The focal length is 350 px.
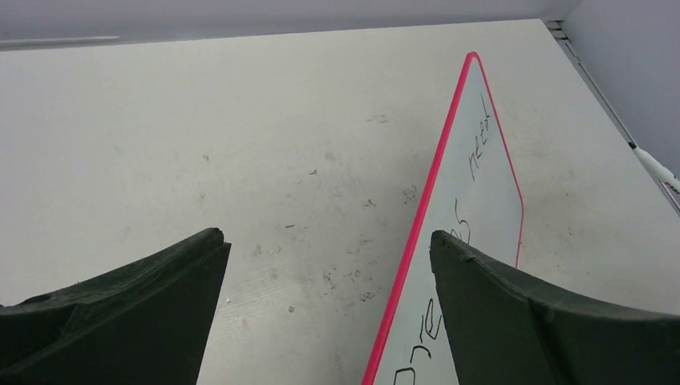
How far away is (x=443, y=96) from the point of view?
25.41 inches

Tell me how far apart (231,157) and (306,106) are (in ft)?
0.51

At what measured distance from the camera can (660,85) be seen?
0.70m

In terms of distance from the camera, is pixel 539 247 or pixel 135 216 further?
pixel 539 247

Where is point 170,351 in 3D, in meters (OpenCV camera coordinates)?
(-0.049, 0.045, 0.100)

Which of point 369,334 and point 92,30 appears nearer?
point 369,334

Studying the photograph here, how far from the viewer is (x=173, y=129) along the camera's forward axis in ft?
1.66

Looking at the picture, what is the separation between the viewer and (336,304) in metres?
0.45

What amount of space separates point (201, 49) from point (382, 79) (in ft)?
1.04

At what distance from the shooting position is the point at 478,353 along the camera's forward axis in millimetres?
97

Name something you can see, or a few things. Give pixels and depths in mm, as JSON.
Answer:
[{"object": "table", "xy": [240, 144], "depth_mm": 519}]

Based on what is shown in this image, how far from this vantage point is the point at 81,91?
501 millimetres

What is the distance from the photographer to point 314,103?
0.58 m

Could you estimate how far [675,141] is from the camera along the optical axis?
27.33 inches

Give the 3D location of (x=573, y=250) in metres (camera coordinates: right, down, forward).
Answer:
(0.387, 0.088, 0.564)

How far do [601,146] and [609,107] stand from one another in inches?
6.23

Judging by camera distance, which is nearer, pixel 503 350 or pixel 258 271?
pixel 503 350

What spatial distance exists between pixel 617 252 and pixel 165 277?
2.349ft
